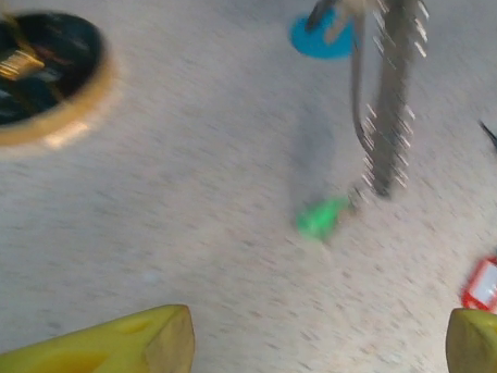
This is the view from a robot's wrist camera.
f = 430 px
Question: If I crop the image to keep only what lies right of the gripper, will the red key near (487, 282) still be in the crop?
a. yes
b. no
Answer: a

Question: If you covered the half of the photo that doesn't show the red key near (487, 282), which half would stay visible, left or right?
a. left
b. right
Answer: b

